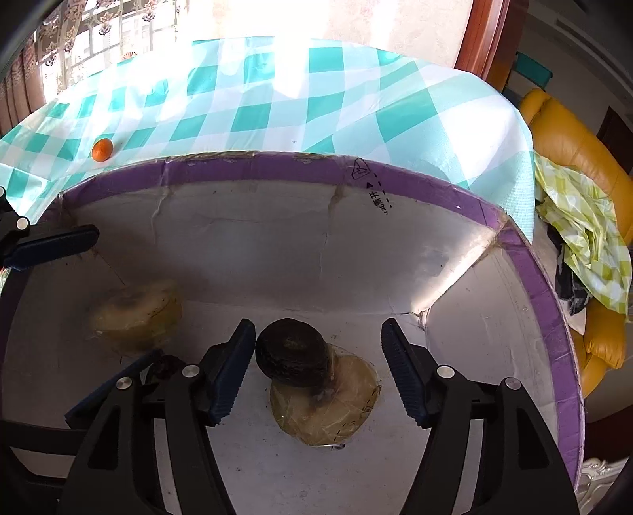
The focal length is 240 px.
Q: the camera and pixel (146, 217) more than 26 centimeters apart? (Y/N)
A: N.
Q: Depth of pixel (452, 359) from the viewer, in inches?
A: It's about 5.3 inches away.
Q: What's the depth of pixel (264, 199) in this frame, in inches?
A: Estimated at 4.3 inches.
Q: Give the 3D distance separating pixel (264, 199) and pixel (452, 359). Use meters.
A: Approximately 0.149 meters.
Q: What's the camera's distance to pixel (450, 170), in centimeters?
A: I'd say 14.9 centimeters.
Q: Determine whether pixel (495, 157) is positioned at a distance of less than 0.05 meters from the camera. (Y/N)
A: N.
